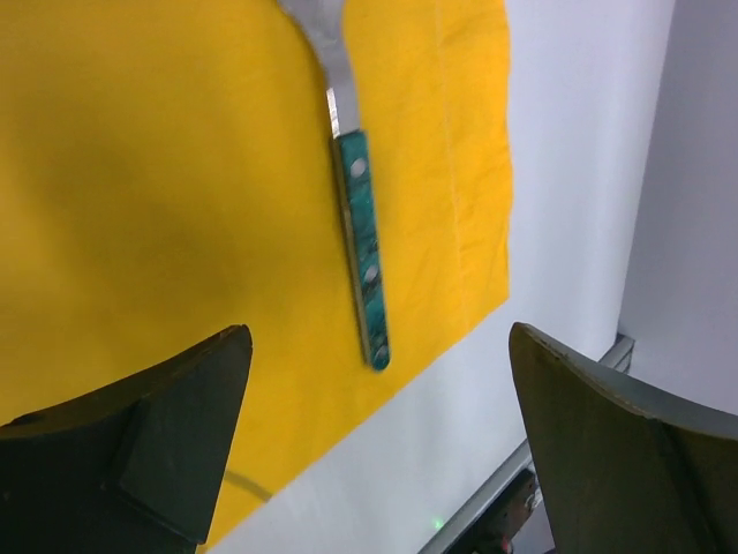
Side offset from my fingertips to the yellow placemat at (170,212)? I'd say 6.0 centimetres left.
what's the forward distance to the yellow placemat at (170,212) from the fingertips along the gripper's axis Approximately 1.6 centimetres.
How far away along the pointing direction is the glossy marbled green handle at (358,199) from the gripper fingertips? Approximately 5.1 centimetres.
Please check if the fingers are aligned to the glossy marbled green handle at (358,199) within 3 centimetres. yes
